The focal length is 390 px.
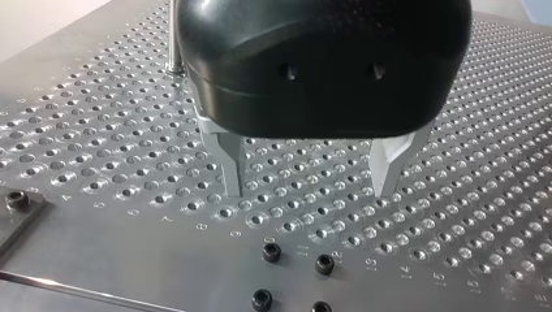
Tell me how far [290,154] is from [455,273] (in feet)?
0.45

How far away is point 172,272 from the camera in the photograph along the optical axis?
0.665ft

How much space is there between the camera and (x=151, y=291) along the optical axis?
0.19m

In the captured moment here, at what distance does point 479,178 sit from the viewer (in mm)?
314

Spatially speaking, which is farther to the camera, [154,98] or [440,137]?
[440,137]

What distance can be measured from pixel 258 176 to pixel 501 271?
163 mm

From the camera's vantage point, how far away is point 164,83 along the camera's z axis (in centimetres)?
35.1

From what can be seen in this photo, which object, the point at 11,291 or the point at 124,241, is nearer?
the point at 11,291

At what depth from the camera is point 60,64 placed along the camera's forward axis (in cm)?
34.9

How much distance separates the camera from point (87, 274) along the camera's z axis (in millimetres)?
194

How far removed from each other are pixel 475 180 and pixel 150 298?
0.25m

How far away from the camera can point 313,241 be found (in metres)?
0.23

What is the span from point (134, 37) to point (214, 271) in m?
0.31

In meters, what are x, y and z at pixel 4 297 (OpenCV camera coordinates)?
(-0.125, 0.058, 0.178)

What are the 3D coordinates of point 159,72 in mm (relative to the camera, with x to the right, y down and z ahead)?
(-113, -90, 370)

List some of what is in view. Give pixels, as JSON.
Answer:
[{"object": "slim upright metal post", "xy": [173, 39]}]

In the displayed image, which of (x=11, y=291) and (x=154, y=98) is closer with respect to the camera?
(x=11, y=291)

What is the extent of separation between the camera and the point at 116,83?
1.109 ft
